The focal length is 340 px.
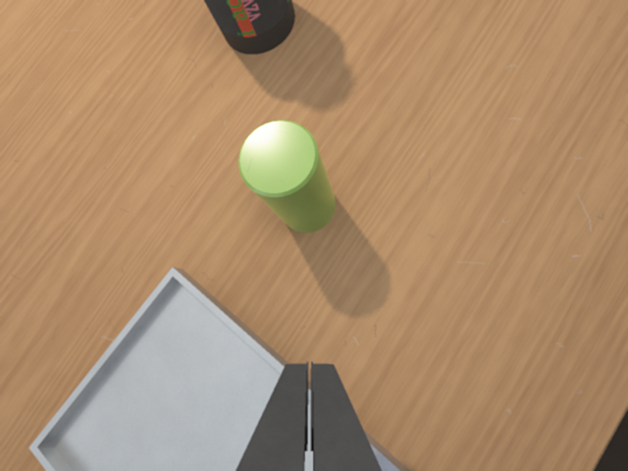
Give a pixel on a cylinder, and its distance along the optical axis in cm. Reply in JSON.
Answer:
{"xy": [288, 175], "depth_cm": 13.0}

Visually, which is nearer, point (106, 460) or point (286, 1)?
point (106, 460)

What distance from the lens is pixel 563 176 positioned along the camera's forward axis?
0.581 feet

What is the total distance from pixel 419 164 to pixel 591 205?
3.44 inches

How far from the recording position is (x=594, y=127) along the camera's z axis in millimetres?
180

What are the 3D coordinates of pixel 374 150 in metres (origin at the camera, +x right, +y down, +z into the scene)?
(0.035, -0.050, 0.197)

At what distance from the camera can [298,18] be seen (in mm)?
226

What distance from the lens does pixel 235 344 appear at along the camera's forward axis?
0.605 feet

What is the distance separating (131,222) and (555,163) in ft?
0.815

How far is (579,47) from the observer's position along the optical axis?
0.190 metres

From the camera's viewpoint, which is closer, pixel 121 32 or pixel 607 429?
pixel 607 429

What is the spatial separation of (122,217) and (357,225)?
0.493ft

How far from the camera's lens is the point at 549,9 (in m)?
0.197

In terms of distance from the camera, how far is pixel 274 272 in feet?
0.631

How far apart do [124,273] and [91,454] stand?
10.0 cm

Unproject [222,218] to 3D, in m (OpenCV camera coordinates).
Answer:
(-0.056, -0.010, 0.205)

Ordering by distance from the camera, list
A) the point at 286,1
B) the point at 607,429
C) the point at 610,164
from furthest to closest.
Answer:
1. the point at 286,1
2. the point at 610,164
3. the point at 607,429

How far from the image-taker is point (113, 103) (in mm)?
237
